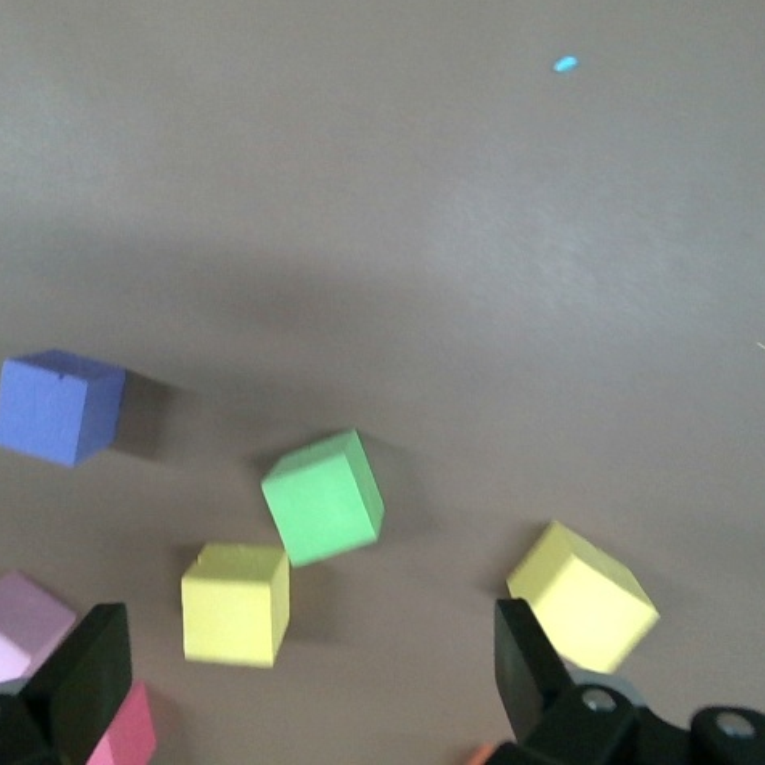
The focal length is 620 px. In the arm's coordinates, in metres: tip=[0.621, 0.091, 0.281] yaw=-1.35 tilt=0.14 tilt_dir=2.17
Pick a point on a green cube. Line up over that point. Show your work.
Green cube: pixel (323, 499)
Spot straight below the gripper: (386, 401)
Offset right in the picture ≈ -0.035 m
Offset up in the picture ≈ -0.052 m
Picture right, in the arm's axes = (cos(yaw), sin(yaw)) = (cos(-1.35), sin(-1.35)) = (0.219, -0.976)
Picture up, in the arm's axes = (-sin(yaw), cos(yaw)) = (0.976, 0.219)
Move = offset right × picture right + offset up × picture up = -0.035 × (0.219, -0.976) + (-0.052) × (0.976, 0.219) = (-0.058, 0.023) m
Target = tip + move = (0.621, 0.091) + (-0.058, 0.023) = (0.563, 0.114) m
Length of the move = √((-0.058)² + 0.023²) = 0.062 m
Lined up to begin with (within 0.02 m)? 0.062 ≥ 0.02, so no
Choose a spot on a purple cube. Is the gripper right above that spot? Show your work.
Purple cube: pixel (58, 399)
Spot straight below the gripper: (386, 401)
Offset right in the picture ≈ -0.207 m
Offset up in the picture ≈ 0.010 m
Picture right, in the arm's axes = (cos(yaw), sin(yaw)) = (cos(-1.35), sin(-1.35)) = (0.219, -0.976)
Picture up, in the arm's axes = (-sin(yaw), cos(yaw)) = (0.976, 0.219)
Move = offset right × picture right + offset up × picture up = -0.207 × (0.219, -0.976) + 0.010 × (0.976, 0.219) = (-0.036, 0.204) m
Target = tip + move = (0.621, 0.091) + (-0.036, 0.204) = (0.585, 0.295) m
Length of the move = √((-0.036)² + 0.204²) = 0.207 m
Lined up (within 0.02 m)? 0.207 ≥ 0.02, so no
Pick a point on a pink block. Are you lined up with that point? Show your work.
Pink block: pixel (5, 632)
Spot straight below the gripper: (386, 401)
Offset right in the picture ≈ -0.268 m
Offset up in the picture ≈ -0.163 m
Picture right, in the arm's axes = (cos(yaw), sin(yaw)) = (cos(-1.35), sin(-1.35)) = (0.219, -0.976)
Picture up, in the arm's axes = (-sin(yaw), cos(yaw)) = (0.976, 0.219)
Move = offset right × picture right + offset up × picture up = -0.268 × (0.219, -0.976) + (-0.163) × (0.976, 0.219) = (-0.218, 0.226) m
Target = tip + move = (0.621, 0.091) + (-0.218, 0.226) = (0.403, 0.317) m
Length of the move = √((-0.218)² + 0.226²) = 0.314 m
Lined up (within 0.02 m)? 0.314 ≥ 0.02, so no
